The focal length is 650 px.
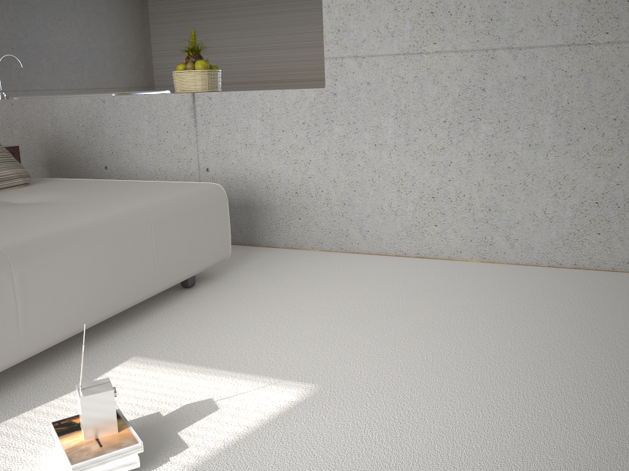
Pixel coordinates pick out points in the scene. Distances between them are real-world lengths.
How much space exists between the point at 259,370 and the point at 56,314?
2.62 ft

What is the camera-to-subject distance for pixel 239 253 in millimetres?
4108

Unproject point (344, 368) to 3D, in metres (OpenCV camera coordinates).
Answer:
(0.11, 0.49, 2.41)

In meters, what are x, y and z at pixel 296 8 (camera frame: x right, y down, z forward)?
(-0.23, -2.89, 8.06)

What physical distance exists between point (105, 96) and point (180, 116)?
2.08ft

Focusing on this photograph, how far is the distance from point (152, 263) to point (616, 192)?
237 centimetres

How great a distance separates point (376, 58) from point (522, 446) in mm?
2447

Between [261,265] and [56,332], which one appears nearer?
[56,332]

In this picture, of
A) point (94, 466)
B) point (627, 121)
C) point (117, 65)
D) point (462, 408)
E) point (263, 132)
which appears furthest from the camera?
point (117, 65)

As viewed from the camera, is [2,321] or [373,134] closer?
[2,321]

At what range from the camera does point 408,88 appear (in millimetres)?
3640

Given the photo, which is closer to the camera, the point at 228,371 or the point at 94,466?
the point at 94,466

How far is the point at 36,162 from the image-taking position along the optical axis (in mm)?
4895

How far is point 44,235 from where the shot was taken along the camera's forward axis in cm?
245

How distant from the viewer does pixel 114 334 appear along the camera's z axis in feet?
9.31

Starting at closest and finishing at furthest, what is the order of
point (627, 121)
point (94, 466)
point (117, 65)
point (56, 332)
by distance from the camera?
point (94, 466)
point (56, 332)
point (627, 121)
point (117, 65)

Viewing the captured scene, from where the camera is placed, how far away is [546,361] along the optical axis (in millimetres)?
2391

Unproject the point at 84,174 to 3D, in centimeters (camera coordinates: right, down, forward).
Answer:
(-169, -45, 474)

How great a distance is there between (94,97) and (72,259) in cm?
237

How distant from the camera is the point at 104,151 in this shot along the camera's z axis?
4611 millimetres

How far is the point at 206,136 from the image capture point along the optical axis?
4246 mm

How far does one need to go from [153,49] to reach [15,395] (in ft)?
24.8

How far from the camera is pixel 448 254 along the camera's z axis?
377 cm
